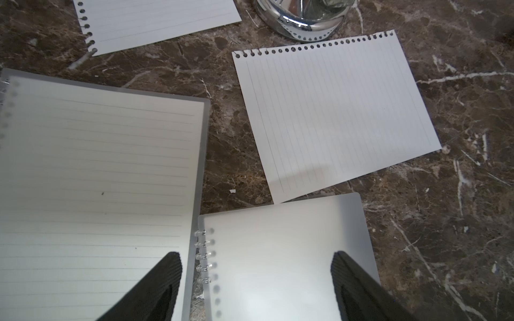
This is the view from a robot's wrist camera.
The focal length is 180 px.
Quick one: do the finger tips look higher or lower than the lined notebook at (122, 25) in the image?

Lower

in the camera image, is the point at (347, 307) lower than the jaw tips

Yes

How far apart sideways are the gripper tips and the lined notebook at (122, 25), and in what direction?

Left 0.15 m

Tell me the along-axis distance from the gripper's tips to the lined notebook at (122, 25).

0.19 m

